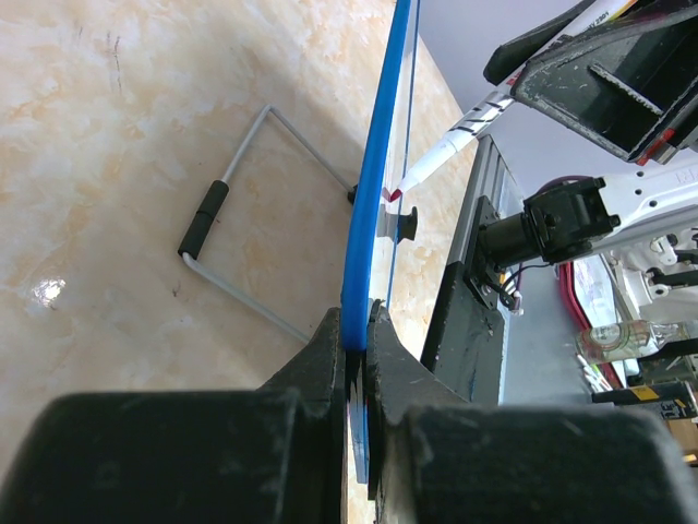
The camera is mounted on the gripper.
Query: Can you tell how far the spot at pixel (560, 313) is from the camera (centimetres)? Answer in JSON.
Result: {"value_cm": 78.9}
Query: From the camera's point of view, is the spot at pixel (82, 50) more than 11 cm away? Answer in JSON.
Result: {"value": true}
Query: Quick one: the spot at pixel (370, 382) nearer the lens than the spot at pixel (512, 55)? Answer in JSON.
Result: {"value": true}
